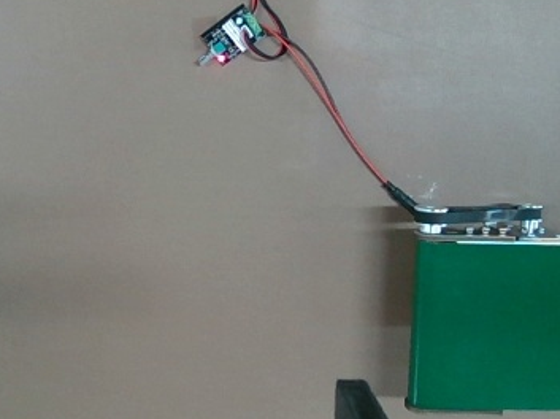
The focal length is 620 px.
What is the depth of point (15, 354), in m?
0.602
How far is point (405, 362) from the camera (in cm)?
60.0
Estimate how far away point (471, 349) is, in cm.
52.6
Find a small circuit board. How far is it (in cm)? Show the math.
Pixel: (226, 42)
Edges: (199, 60), (255, 19)
Apparent size = √((255 − 199)² + (60 − 19)²) = 69 px
True size ≈ 6.4 cm
Distance = focal length × true size ÷ apparent size = 620 × 6.4 ÷ 69 = 57.5 cm
